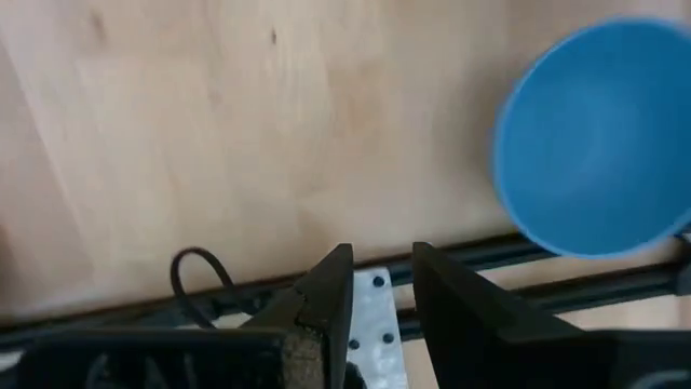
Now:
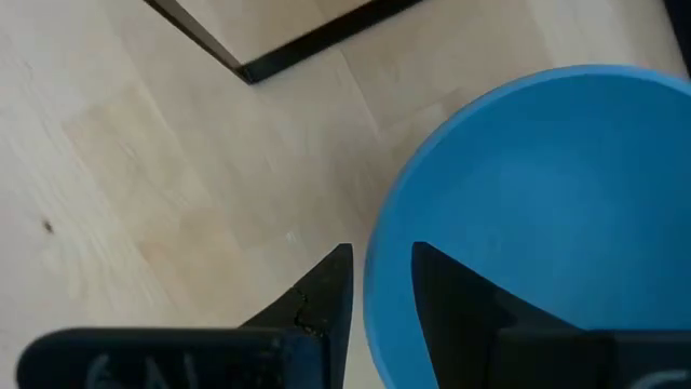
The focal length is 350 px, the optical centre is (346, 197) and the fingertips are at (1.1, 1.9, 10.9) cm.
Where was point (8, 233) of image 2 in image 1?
[246, 33]
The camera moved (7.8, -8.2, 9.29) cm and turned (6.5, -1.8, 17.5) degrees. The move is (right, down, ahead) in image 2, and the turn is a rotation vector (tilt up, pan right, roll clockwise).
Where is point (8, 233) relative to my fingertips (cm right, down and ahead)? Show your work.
Same point in image 1: (246, 33)
Lens distortion: small
Without the rotation = (246, 33) rotated by (-6.5, 1.8, -17.5) degrees = (225, 113)
Disparity in x = 225 − 8 = 217 px
Pixels from centre = 225 − 346 = -121 px
Depth = (focal length × move right − pixels from centre × move ahead) / disparity = (350 × 7.8 − (-121) × 9.29) / 217 = (2730 − (-1124.09)) / 217 = 3854.09 / 217 = 17.8 cm
Right of the camera ≈ -17.4 cm
Down from the camera ≈ 1.9 cm
Offset = (right, down, depth) − fingertips = (-17.4, 1.9, 17.8) − (1.1, 1.9, 10.9) = (-18.5, 0.0, 6.9) cm
Between the fingers? no
